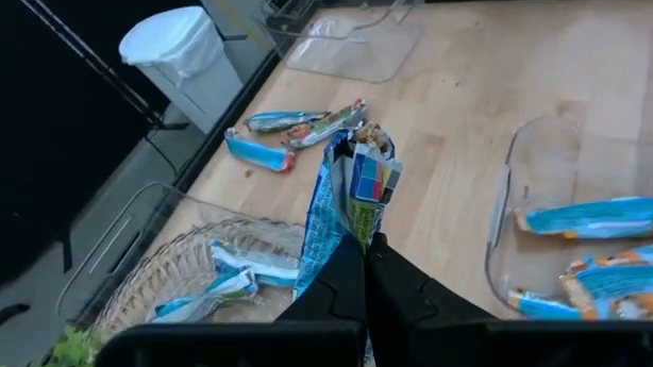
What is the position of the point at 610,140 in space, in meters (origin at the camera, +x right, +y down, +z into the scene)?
(0.310, -0.046, 0.373)

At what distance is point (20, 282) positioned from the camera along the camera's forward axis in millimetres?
1969

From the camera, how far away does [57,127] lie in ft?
5.763

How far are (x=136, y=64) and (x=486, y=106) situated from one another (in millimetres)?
1569

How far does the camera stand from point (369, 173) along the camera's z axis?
0.340ft

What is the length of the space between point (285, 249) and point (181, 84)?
1430mm

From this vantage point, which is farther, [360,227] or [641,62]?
[641,62]

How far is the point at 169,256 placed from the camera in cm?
47.9

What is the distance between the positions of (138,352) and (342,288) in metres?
0.041

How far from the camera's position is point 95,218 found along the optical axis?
2.038 m

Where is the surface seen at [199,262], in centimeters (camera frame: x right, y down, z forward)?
(-16.9, 10.5, 45.6)

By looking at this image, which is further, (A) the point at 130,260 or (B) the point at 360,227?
(A) the point at 130,260

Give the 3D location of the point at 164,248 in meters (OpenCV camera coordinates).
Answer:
(-0.234, 0.093, 0.493)

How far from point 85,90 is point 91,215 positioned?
0.749 m

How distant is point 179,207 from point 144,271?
0.104 meters

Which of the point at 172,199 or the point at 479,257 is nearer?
the point at 479,257

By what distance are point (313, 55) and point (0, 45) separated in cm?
169.4

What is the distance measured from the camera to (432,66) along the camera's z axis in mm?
522

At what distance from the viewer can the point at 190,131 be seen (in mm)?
2185

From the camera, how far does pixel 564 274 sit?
31.4 cm

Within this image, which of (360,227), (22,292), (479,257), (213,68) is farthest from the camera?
(22,292)

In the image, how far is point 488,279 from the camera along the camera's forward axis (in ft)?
1.108

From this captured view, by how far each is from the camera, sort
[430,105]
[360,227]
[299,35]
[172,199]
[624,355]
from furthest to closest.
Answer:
[299,35] > [172,199] > [430,105] > [360,227] > [624,355]
